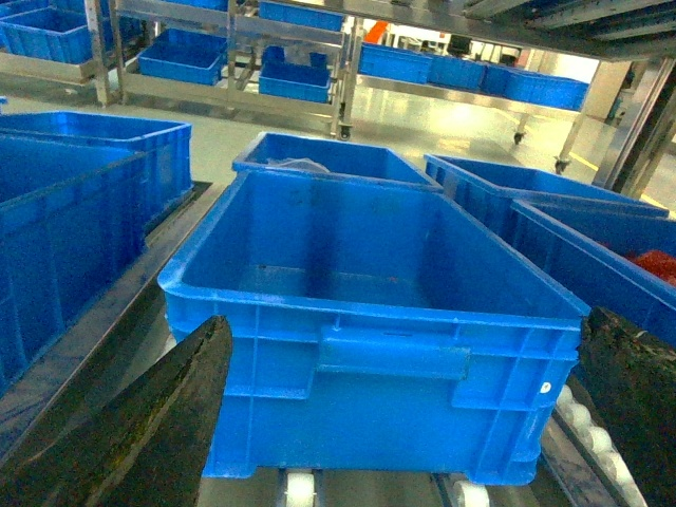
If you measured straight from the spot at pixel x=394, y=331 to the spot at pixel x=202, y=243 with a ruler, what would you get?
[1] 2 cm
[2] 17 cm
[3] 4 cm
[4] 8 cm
[2]

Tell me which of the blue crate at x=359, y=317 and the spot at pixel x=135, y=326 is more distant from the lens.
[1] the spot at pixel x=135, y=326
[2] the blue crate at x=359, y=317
[1]

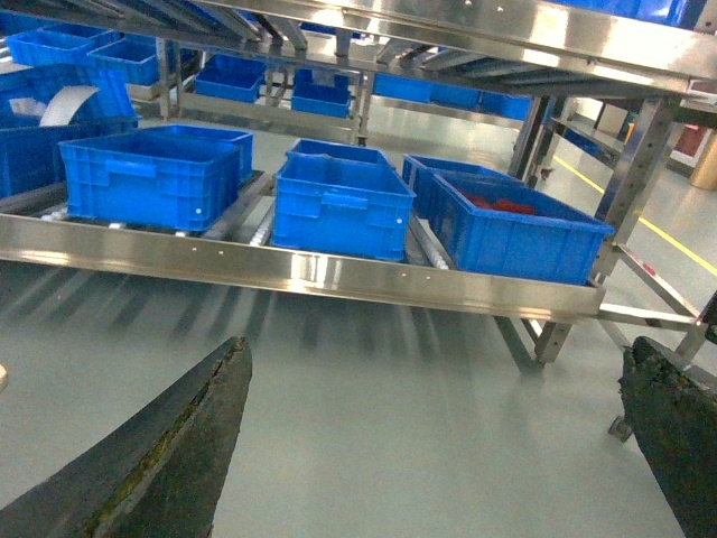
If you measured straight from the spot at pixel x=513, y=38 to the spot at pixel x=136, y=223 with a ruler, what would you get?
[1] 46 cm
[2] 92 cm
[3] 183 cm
[2]

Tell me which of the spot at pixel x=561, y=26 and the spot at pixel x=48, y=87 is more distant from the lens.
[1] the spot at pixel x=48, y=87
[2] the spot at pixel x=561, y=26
[1]

